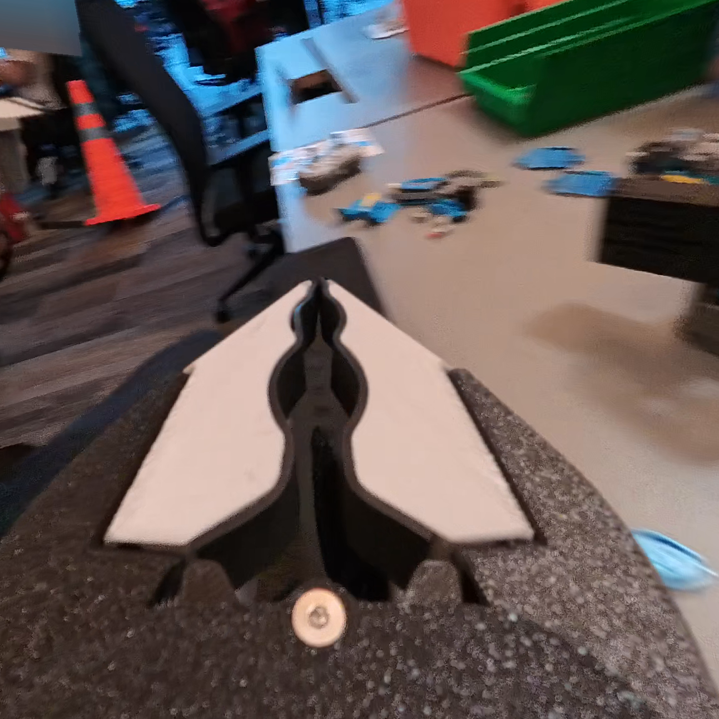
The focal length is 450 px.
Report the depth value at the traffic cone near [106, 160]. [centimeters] The depth is 224.3 cm.
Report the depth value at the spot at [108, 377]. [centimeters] The depth is 152.5 cm.
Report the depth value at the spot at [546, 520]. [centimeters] The depth is 7.0 cm.
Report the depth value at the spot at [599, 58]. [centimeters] The depth is 54.2 cm.
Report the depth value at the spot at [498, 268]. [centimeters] The depth is 43.5 cm.
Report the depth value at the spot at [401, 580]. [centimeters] The depth is 7.7 cm.
